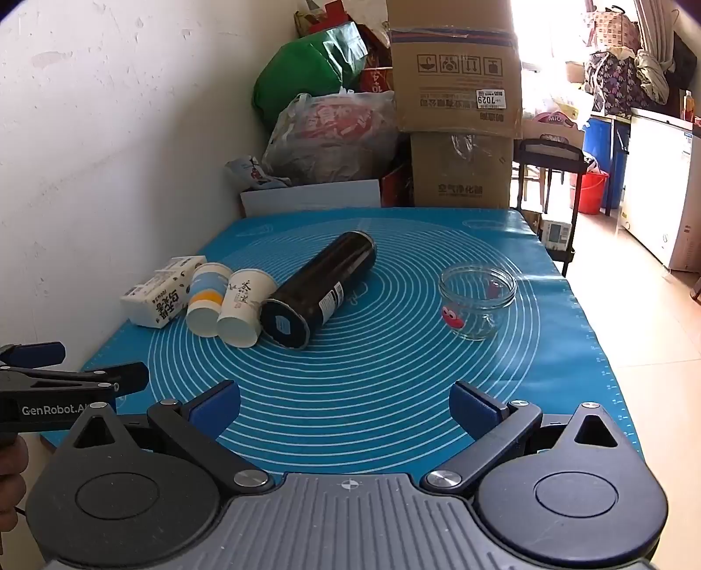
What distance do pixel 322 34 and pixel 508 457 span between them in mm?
987

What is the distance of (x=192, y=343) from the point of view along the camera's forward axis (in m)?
0.38

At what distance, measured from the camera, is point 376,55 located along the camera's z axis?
100.5 centimetres

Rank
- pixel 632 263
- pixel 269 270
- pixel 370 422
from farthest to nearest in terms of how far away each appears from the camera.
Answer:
pixel 632 263 → pixel 269 270 → pixel 370 422

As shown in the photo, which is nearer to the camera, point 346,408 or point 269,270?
point 346,408

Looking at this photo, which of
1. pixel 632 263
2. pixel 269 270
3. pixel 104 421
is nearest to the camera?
pixel 104 421

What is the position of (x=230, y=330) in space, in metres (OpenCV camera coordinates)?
(-0.137, 0.026, 0.349)

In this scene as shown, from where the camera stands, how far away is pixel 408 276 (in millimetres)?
450

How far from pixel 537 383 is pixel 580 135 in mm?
695

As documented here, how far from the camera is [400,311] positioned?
1.268ft

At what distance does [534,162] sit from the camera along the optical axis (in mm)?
634

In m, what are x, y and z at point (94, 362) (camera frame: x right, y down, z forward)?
(-0.375, 0.080, 0.363)

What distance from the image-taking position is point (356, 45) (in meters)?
0.78

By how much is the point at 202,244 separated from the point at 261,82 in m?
0.51

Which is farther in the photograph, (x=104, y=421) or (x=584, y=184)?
(x=584, y=184)

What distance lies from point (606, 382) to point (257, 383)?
13.97 inches

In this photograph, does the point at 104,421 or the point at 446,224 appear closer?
the point at 104,421

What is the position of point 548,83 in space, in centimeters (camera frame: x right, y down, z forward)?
(50.4, -57.9, 58.2)

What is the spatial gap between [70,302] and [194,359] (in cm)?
22.8

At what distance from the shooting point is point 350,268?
15.64 inches

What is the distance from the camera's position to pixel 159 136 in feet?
1.58

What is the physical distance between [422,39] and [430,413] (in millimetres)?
622

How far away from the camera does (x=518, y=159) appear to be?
25.33 inches
